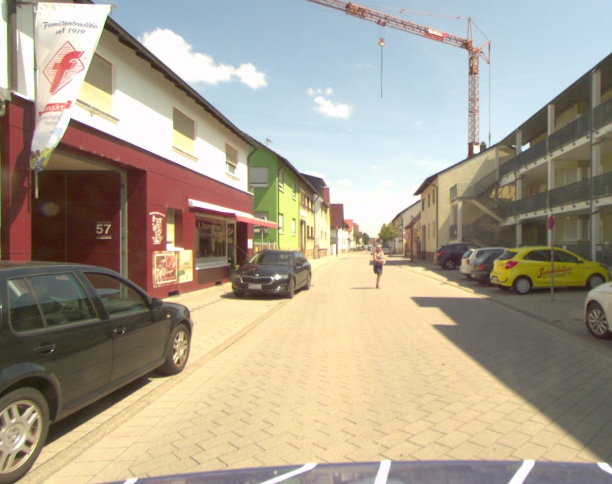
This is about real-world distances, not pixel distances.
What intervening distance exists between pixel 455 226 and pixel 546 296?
718 inches

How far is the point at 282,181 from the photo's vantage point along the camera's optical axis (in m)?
29.9

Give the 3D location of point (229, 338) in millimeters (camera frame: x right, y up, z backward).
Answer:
(-1333, -1813, -8331)

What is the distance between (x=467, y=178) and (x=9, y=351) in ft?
109

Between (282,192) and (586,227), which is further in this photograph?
(282,192)

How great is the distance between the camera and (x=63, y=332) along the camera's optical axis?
3.87 m

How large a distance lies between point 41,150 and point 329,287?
38.0 feet

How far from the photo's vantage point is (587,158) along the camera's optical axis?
66.9ft

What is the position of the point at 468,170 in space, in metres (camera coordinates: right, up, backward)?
(13.21, 5.81, -32.33)

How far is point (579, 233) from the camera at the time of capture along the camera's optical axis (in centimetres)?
2124

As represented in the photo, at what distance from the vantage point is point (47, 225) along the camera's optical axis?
40.7ft

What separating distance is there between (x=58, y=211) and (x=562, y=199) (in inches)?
818

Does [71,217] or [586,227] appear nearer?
[71,217]

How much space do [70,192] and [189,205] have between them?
3.21 m

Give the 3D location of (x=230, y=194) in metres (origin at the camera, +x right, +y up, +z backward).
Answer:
(-2.83, 1.93, -18.33)

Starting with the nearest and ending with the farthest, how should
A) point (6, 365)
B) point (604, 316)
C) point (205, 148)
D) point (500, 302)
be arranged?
point (6, 365)
point (604, 316)
point (500, 302)
point (205, 148)

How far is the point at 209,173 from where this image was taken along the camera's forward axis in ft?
55.2

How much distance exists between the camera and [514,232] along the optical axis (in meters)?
31.6

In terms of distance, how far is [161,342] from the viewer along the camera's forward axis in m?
5.22

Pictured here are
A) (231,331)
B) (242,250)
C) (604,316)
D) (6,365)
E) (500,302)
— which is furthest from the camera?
(242,250)

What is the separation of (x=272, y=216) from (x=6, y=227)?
2044 centimetres

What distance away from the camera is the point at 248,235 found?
20731 millimetres
